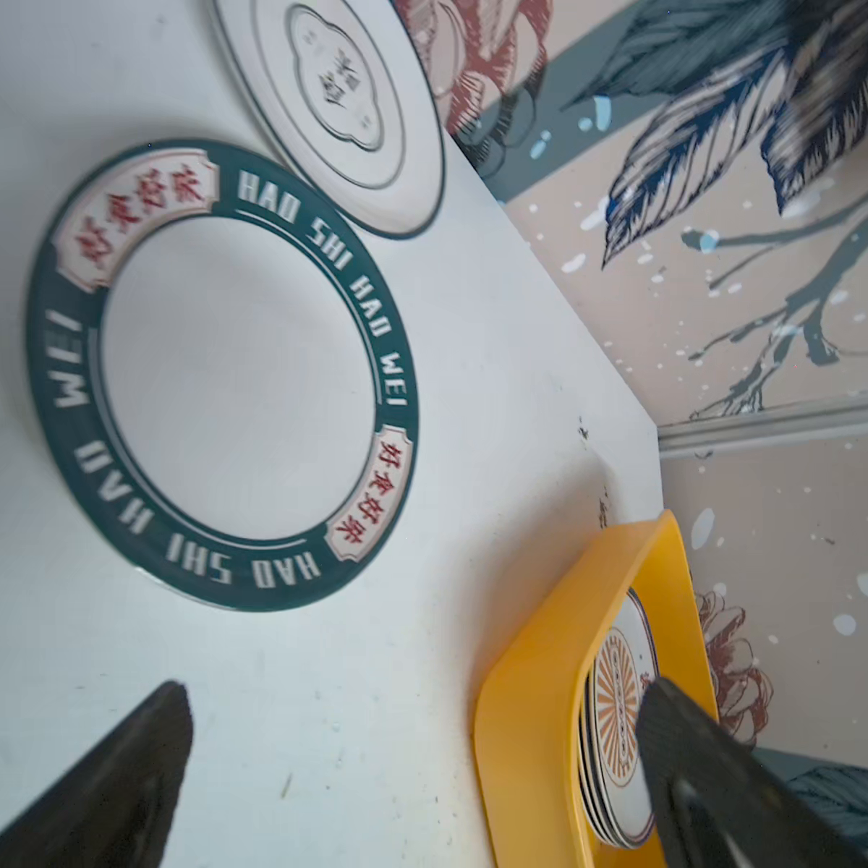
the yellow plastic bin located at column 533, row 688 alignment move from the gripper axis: 6.8 cm to the right, 15.9 cm down
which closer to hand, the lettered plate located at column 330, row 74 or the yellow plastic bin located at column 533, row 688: the yellow plastic bin
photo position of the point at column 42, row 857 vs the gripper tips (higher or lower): lower
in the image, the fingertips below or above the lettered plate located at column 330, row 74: below
